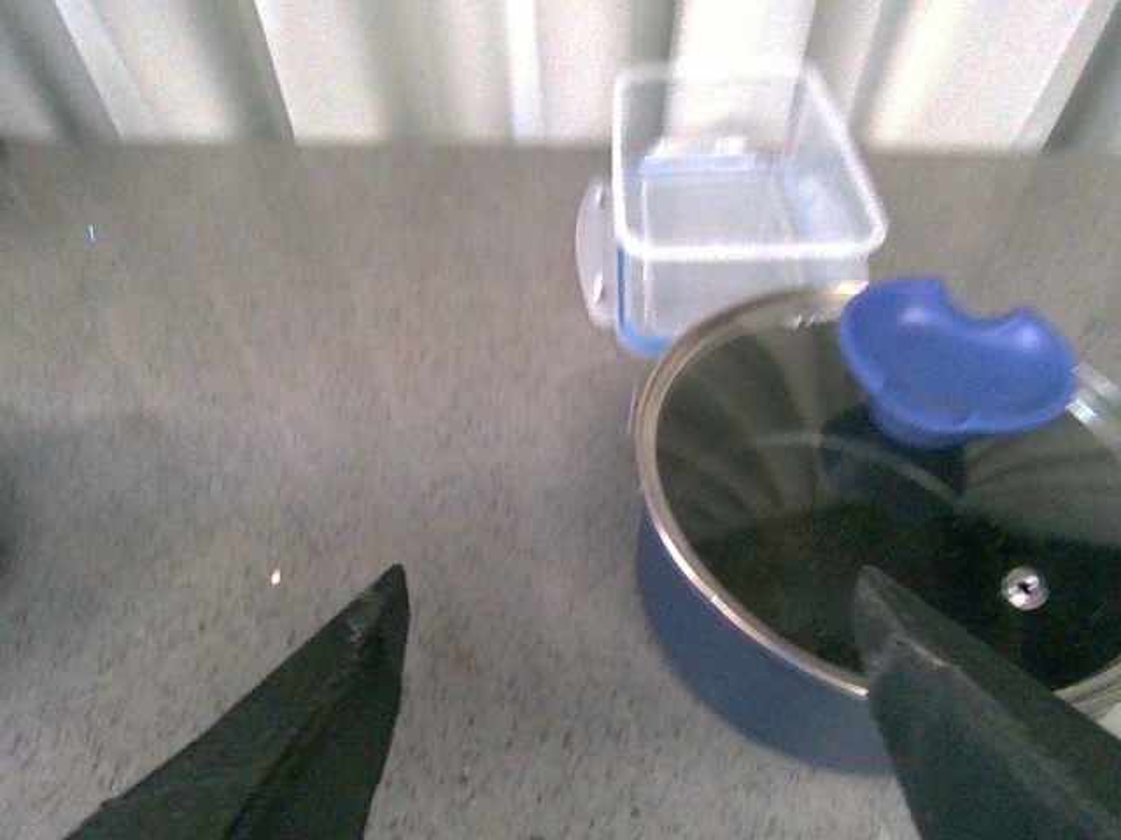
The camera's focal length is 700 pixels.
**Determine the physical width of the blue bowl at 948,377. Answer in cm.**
6.1

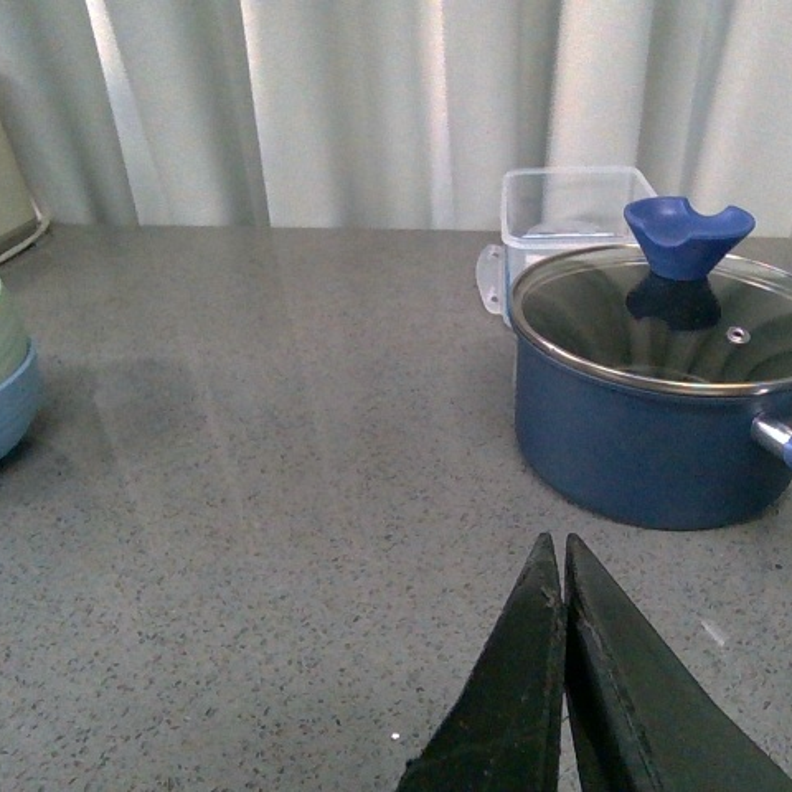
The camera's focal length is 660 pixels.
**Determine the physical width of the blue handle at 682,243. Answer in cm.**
4.9

